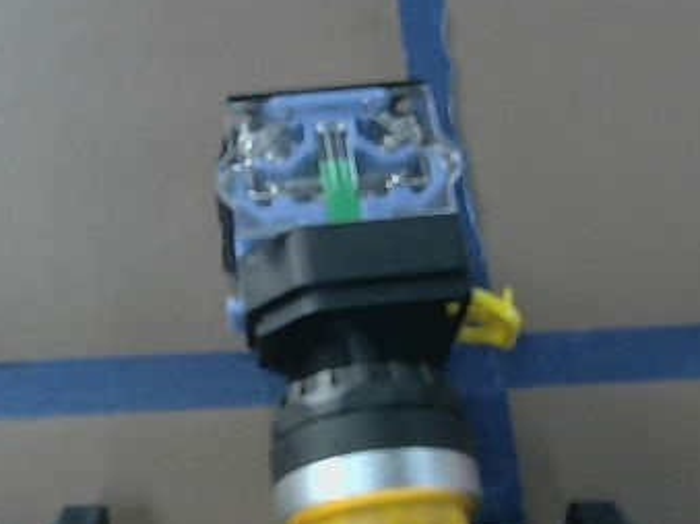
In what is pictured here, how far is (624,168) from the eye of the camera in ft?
0.607

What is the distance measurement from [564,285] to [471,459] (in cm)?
5.0

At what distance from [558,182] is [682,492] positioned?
59mm

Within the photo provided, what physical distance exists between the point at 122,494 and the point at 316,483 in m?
0.039

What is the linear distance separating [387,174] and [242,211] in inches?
0.92

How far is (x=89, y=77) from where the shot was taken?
0.183 metres

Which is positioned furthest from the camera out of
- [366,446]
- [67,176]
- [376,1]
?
[376,1]

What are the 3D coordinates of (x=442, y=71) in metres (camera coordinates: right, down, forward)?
(0.018, -0.037, 0.191)

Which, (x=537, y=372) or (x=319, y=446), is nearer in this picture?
(x=319, y=446)

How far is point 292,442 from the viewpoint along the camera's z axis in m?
0.132

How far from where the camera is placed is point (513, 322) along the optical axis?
14.5 cm

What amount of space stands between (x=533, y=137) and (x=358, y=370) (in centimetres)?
7.3

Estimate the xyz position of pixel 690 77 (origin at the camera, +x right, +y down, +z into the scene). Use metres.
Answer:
(0.066, -0.036, 0.195)

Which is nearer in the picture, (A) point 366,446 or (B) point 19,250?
(A) point 366,446

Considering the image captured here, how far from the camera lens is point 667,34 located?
0.200 metres

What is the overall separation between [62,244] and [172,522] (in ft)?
0.174

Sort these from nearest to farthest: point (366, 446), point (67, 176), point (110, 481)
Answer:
point (366, 446) < point (110, 481) < point (67, 176)

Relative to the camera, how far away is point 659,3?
0.203m

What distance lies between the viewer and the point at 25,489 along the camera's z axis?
5.83 inches

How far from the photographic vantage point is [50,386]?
0.156 m

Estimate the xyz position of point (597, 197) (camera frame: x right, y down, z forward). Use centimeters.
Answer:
(4.5, -1.2, 18.2)

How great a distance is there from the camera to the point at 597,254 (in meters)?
0.177

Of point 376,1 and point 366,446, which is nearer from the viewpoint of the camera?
point 366,446
